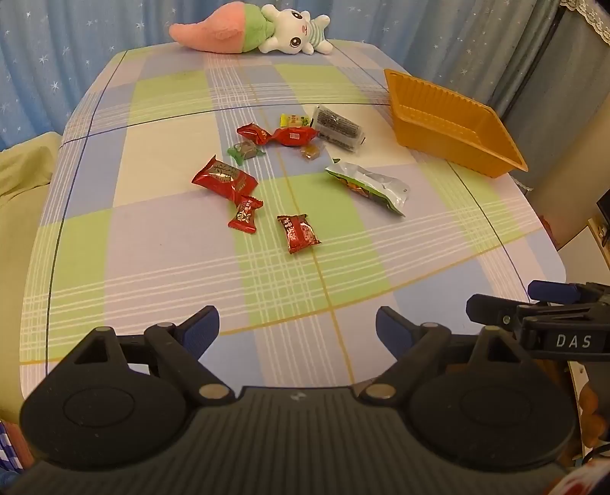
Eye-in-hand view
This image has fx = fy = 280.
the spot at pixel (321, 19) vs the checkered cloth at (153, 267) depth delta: 29.7 cm
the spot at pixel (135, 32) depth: 55.7 cm
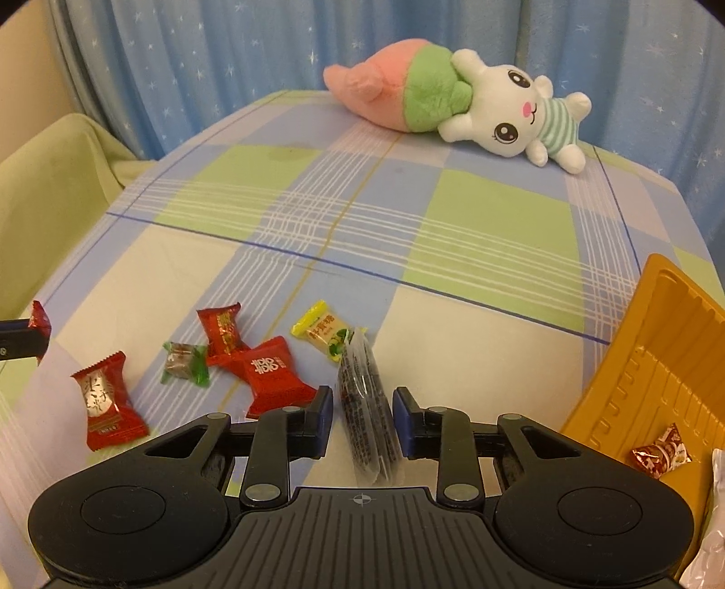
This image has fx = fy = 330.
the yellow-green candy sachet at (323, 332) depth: 21.9 cm
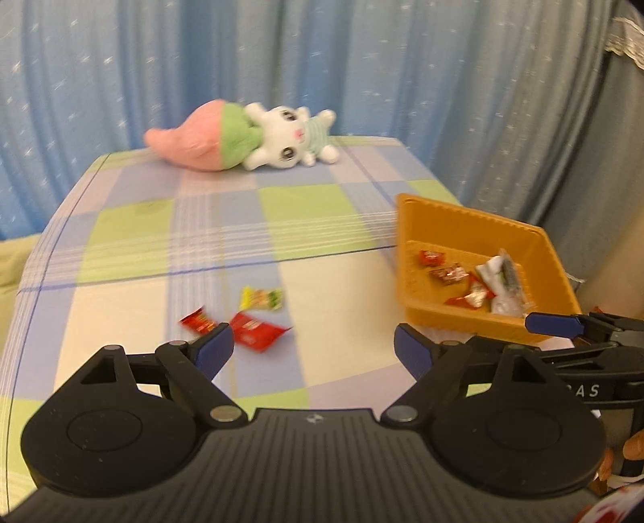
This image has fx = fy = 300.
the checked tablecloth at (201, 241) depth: 41.2 cm
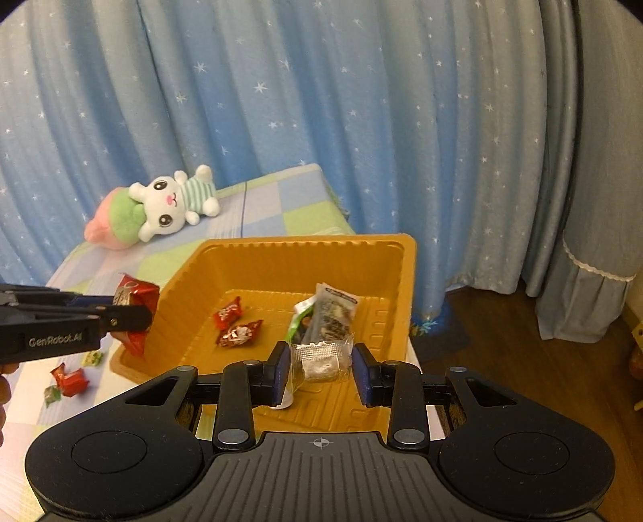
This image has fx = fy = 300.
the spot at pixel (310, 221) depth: 48.5 cm
